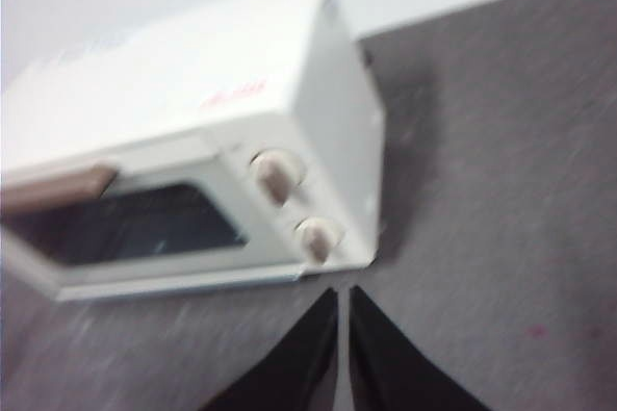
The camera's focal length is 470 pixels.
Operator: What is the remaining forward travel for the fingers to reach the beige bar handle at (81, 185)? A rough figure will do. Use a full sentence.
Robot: Along the tool axis, the beige bar handle at (81, 185) sits beyond the tool tip by 20cm.
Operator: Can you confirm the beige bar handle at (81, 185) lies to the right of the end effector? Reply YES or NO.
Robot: NO
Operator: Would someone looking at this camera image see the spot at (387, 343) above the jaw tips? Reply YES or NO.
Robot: NO.
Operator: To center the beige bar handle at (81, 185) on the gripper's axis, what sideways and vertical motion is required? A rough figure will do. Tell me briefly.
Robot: The gripper should go 18cm left and 4cm down.
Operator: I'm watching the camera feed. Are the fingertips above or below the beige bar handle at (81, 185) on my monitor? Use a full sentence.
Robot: In the camera image, the fingertips are below the beige bar handle at (81, 185).
